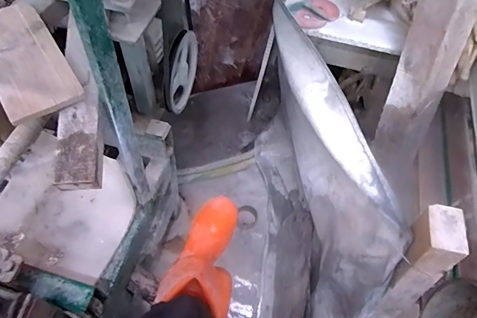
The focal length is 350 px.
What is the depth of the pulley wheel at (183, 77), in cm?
90.7
